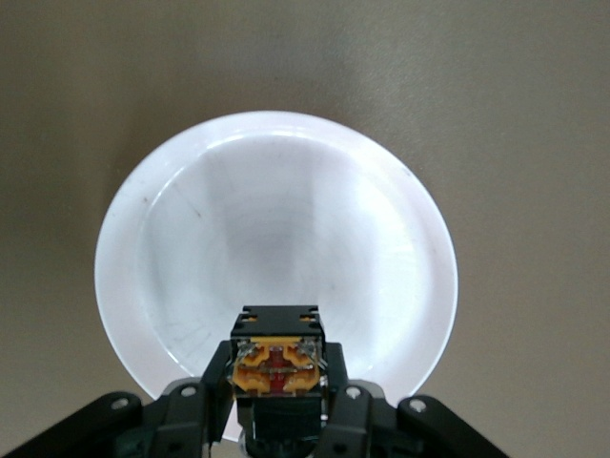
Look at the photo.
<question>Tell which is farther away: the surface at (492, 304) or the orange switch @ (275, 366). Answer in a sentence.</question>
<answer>For the surface at (492, 304) versus the orange switch @ (275, 366), the deeper object is the surface at (492, 304).</answer>
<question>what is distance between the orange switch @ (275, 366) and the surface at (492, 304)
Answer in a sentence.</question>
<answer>The orange switch @ (275, 366) and the surface at (492, 304) sit about 5.5 inches from each other.</answer>
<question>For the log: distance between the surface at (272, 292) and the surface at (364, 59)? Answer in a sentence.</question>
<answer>The direct distance between the surface at (272, 292) and the surface at (364, 59) works out to 5.0 inches.</answer>
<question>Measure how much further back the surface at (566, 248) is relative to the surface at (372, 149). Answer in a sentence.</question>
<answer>Taking the surface at (372, 149) as the reference, the surface at (566, 248) is farther away by 1.1 inches.</answer>
